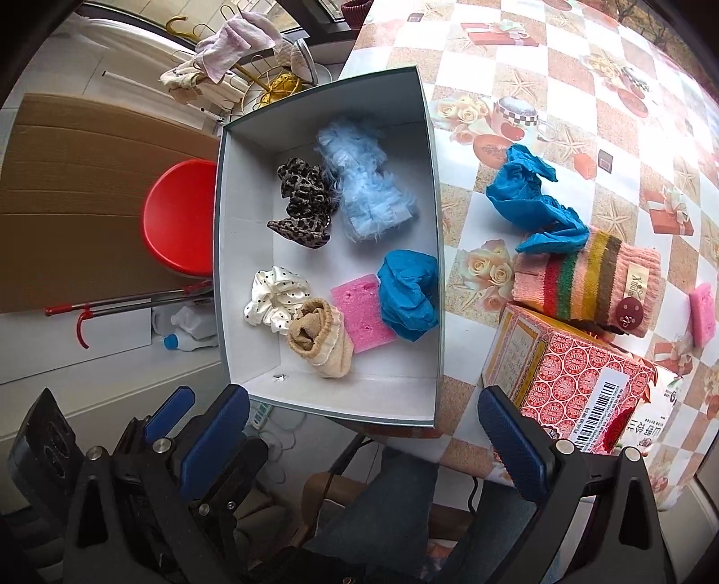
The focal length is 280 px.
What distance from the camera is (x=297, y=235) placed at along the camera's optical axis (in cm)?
24.0

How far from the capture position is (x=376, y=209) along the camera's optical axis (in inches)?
9.35

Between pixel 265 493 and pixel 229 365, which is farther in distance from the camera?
pixel 265 493

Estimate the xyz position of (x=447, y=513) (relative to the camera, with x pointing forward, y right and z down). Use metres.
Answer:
(0.438, 0.176, 0.429)

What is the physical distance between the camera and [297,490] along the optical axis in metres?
1.109

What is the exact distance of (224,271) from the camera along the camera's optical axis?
24.8cm

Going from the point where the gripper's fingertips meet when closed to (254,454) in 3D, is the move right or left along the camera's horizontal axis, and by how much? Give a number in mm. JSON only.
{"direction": "left", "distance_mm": 57}

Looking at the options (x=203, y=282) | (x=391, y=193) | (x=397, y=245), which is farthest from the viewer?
(x=203, y=282)

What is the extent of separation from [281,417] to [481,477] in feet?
3.196

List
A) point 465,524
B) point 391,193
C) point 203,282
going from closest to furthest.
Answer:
point 391,193 < point 465,524 < point 203,282

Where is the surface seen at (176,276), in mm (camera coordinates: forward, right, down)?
(802, -644, -106)

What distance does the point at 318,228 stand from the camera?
259 millimetres

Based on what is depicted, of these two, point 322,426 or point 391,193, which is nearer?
point 391,193

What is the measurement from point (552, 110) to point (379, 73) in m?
0.200

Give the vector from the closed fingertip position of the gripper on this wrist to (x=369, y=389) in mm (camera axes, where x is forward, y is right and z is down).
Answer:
(137, 6, 45)

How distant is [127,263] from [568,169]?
100.7cm

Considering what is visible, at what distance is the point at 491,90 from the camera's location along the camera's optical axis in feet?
0.703

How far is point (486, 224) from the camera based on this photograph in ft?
0.802

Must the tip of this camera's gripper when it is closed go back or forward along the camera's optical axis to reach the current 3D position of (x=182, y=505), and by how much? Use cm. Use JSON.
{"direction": "back", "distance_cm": 8.5}

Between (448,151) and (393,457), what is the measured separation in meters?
0.491

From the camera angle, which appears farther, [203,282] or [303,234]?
[203,282]

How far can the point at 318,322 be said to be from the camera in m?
0.255

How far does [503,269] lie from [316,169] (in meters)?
0.212

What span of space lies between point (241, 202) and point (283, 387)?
0.202m

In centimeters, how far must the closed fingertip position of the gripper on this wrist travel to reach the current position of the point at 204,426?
7.6

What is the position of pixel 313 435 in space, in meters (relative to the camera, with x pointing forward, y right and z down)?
(1.023, -0.198, 0.516)

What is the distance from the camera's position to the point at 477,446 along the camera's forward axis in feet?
0.859
